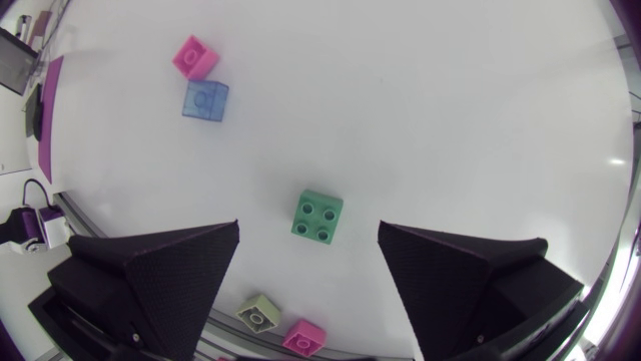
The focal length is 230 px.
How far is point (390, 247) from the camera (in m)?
0.09
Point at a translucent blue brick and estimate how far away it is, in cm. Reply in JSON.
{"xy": [205, 99], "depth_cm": 16.2}
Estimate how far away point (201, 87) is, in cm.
16.2
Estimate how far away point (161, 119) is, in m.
0.20
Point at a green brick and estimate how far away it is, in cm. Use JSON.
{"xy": [314, 222], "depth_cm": 16.3}
